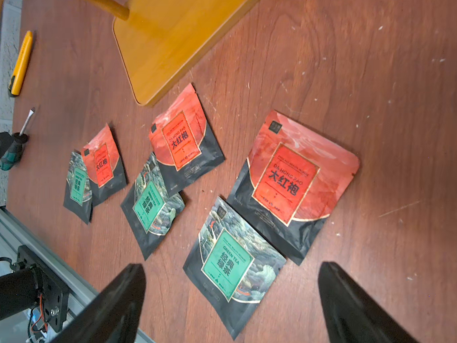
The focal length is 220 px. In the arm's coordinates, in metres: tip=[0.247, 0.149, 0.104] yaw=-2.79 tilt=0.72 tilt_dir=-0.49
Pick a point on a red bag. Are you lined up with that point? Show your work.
Red bag: at (293, 178)
Going straight down, the gripper lands at: (295, 224)
Gap right in the picture ≈ -0.002 m
Gap up in the picture ≈ 0.034 m
Picture right, in the arm's axes = (cos(yaw), sin(yaw)) = (cos(-2.79), sin(-2.79)) = (-0.939, -0.344)
Picture up, in the arm's axes = (-sin(yaw), cos(yaw)) = (0.344, -0.939)
Move = gap right × picture right + gap up × picture up = -0.002 × (-0.939, -0.344) + 0.034 × (0.344, -0.939) = (0.014, -0.031) m
Target = tip + move = (0.247, 0.149) + (0.014, -0.031) = (0.261, 0.118) m
Distance to move = √(0.014² + (-0.031)²) = 0.034 m
Lined up (within 0.02 m)? 0.034 ≥ 0.02, so no
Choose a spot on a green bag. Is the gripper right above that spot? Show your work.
Green bag: at (232, 265)
Going straight down, the gripper lands at: (295, 224)
Gap right in the picture ≈ -0.060 m
Gap up in the picture ≈ -0.044 m
Picture right, in the arm's axes = (cos(yaw), sin(yaw)) = (cos(-2.79), sin(-2.79)) = (-0.939, -0.344)
Picture up, in the arm's axes = (-sin(yaw), cos(yaw)) = (0.344, -0.939)
Move = gap right × picture right + gap up × picture up = -0.060 × (-0.939, -0.344) + (-0.044) × (0.344, -0.939) = (0.041, 0.062) m
Target = tip + move = (0.247, 0.149) + (0.041, 0.062) = (0.288, 0.211) m
Distance to move = √(0.041² + 0.062²) = 0.074 m
Lined up (within 0.02 m)? 0.074 ≥ 0.02, so no
